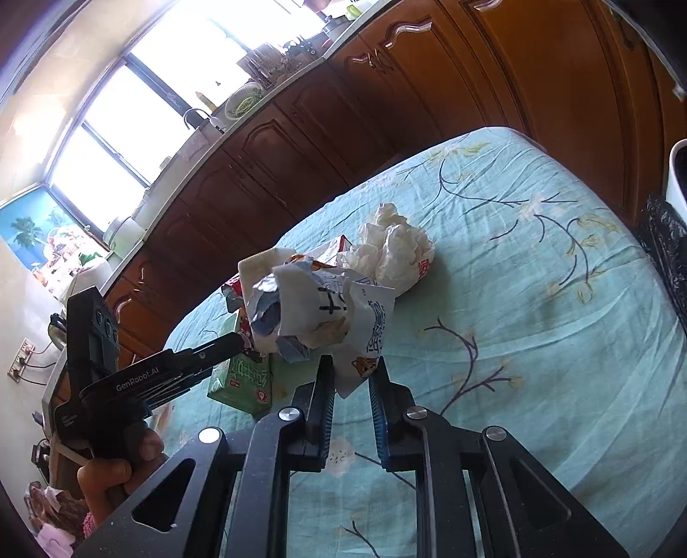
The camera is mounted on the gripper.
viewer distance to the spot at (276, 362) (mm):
226
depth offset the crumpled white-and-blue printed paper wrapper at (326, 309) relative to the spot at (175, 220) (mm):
-1095
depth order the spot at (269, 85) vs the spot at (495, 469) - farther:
spot at (269, 85)
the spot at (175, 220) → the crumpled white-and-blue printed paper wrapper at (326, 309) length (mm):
1505
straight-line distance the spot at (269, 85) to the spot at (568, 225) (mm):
1771
